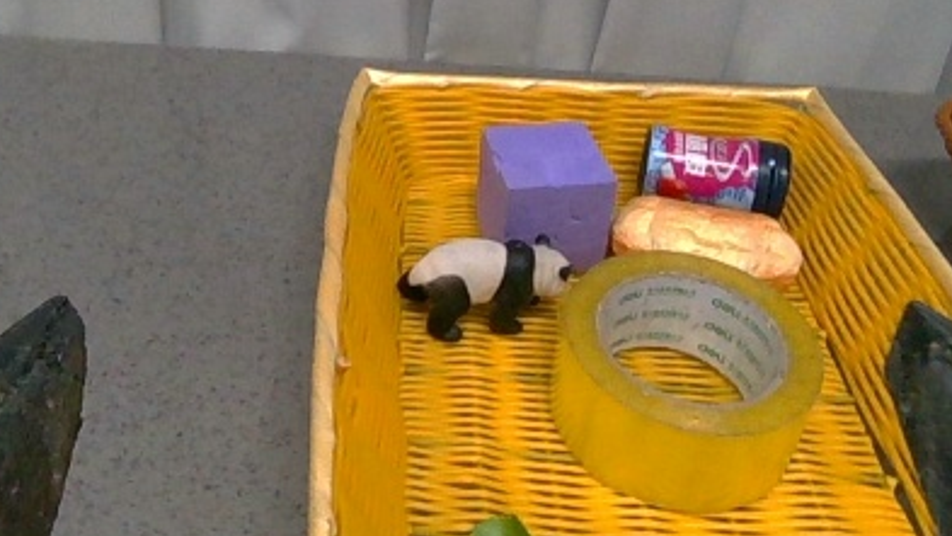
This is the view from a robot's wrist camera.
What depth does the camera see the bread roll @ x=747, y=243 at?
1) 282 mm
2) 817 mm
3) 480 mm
3) 480 mm
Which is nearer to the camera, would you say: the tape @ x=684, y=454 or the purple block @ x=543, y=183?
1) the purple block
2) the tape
2) the tape
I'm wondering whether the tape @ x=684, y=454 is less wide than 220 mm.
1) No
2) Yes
2) Yes
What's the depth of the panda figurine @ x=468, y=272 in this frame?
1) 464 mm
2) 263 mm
1) 464 mm
